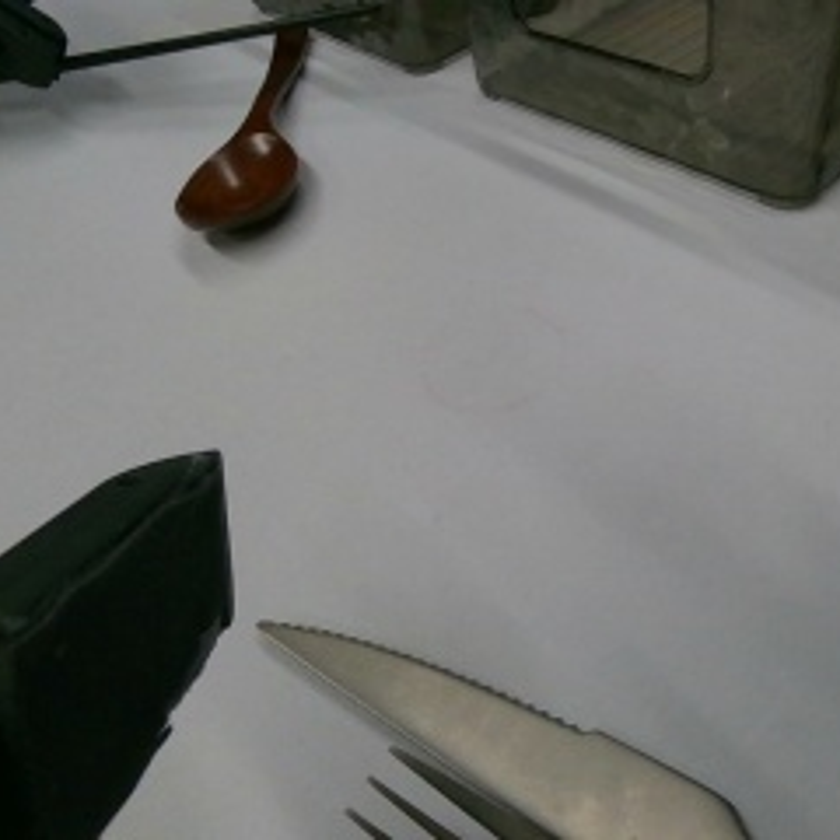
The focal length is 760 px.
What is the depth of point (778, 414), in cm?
17.8
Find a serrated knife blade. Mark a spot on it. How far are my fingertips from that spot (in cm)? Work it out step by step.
Where the fingertips would meet: pixel (573, 464), depth ≈ 11.2 cm
Serrated knife blade: pixel (600, 792), depth ≈ 13.0 cm
Forward = object depth − fingertip depth = 13.0 − 11.2 = 1.8 cm
Right of the fingertips ≈ 0.6 cm
Down from the fingertips ≈ 5.7 cm
Straight-line distance = √(forward² + right² + down²) = √(1.8² + 0.6² + 5.7²) = 6.0 cm
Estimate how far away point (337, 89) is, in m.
0.323
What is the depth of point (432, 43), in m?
0.316
